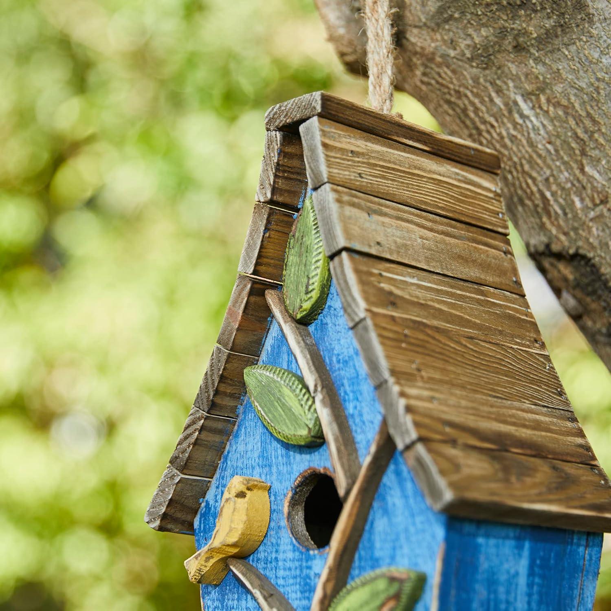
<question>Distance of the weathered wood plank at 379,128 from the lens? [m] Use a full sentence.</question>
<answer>The distance from the camera to the weathered wood plank at 379,128 is 0.498 m.</answer>
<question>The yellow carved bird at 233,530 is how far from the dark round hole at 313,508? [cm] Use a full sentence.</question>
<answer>The estimated distance from the yellow carved bird at 233,530 to the dark round hole at 313,508 is 8.7 cm.</answer>
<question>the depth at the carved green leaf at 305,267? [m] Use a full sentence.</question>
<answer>The depth of the carved green leaf at 305,267 is 0.488 m.</answer>
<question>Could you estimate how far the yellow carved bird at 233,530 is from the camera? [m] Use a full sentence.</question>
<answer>The distance from the camera to the yellow carved bird at 233,530 is 0.509 m.</answer>
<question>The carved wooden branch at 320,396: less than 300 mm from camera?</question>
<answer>No</answer>
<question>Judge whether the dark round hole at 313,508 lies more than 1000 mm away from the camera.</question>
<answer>No</answer>
